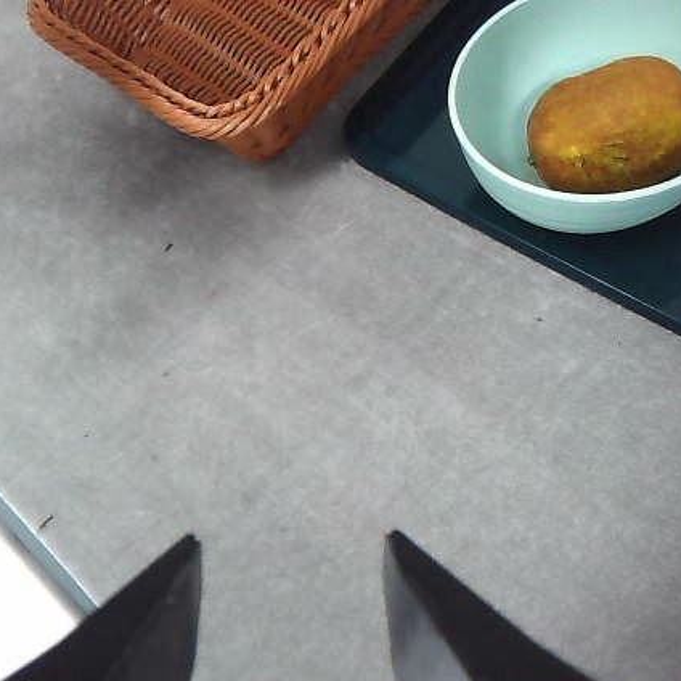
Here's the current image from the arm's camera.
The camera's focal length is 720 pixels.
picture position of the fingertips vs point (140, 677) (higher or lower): Higher.
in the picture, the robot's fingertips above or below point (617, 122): Below.
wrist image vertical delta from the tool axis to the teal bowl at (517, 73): 85mm up.
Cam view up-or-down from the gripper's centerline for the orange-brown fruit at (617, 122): Up.
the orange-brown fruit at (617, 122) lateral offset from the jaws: 134mm to the right.
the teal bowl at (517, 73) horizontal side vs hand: Right.
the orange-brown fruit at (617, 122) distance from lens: 298mm.
